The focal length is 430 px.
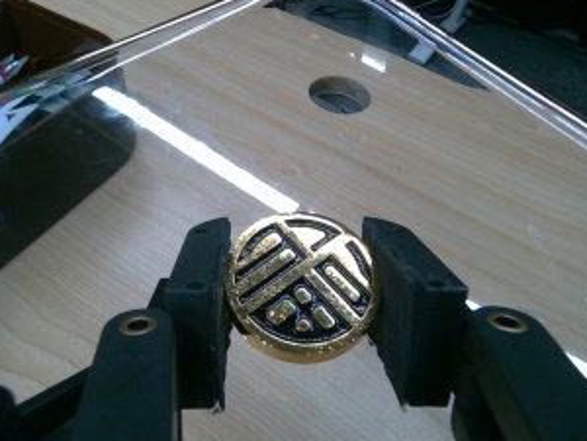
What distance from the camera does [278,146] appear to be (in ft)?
0.989

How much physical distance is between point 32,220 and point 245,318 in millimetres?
189

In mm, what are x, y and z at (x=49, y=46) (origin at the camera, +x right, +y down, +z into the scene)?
(-169, -121, 280)

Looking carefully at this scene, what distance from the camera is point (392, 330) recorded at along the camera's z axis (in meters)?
0.084

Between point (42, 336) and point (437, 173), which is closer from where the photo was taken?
point (42, 336)

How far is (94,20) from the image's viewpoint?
1.236ft

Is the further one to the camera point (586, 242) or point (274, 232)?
point (586, 242)

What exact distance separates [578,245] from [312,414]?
202 mm

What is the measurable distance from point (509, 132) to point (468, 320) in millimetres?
316

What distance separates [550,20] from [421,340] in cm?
228.4

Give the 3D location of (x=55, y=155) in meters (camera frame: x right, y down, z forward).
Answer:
(-0.126, -0.034, 0.215)

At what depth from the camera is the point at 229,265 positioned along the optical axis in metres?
0.092

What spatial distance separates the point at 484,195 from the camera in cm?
29.6

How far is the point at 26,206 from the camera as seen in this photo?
212 millimetres

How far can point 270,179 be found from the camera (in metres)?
0.281

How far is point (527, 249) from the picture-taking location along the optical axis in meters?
0.271

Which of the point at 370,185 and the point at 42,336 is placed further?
the point at 370,185
